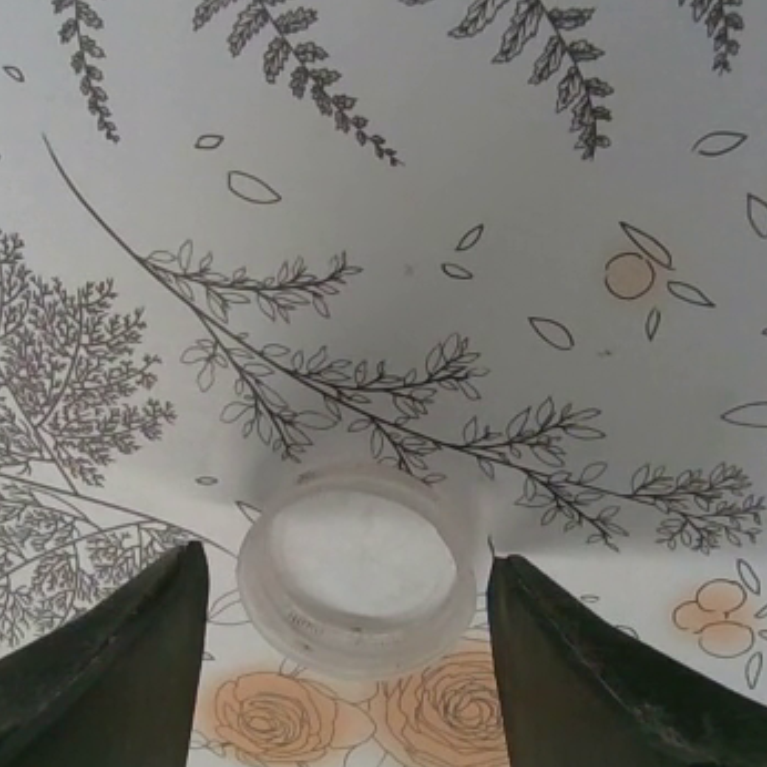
Range to the small white bottle cap at (353, 570)? A rough figure will do.
Approximately 16 centimetres.

